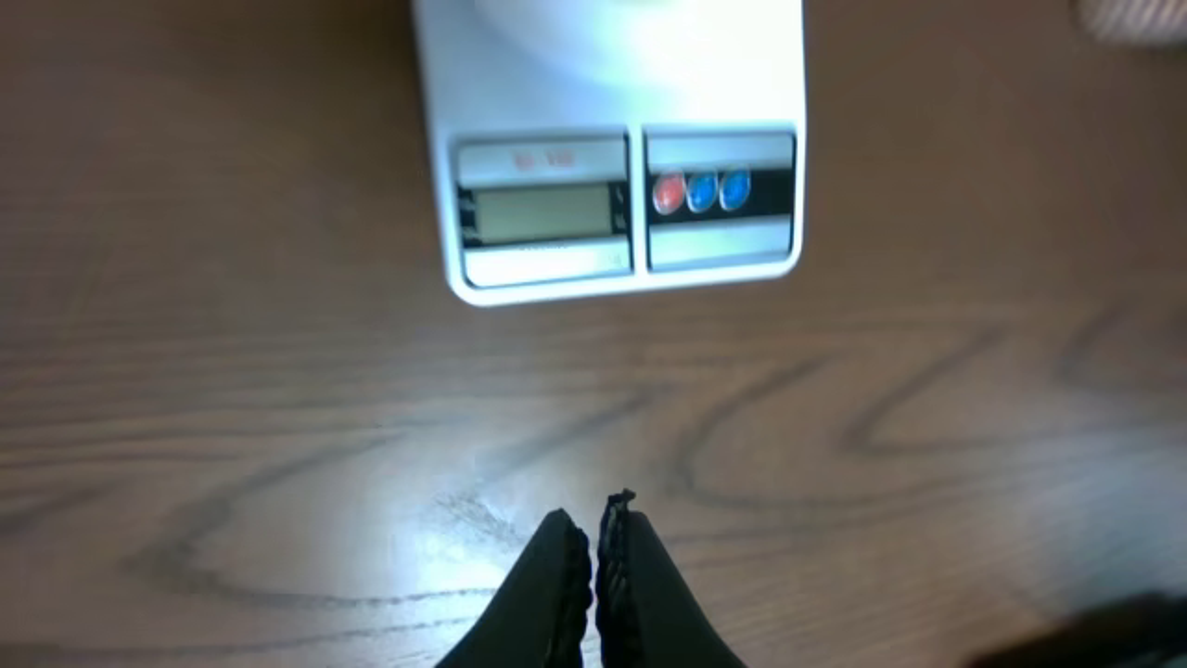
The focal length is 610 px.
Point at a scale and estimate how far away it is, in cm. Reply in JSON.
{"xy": [616, 104], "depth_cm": 22.8}
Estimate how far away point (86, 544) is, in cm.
21.9
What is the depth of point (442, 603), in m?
0.257
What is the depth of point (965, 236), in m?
0.306
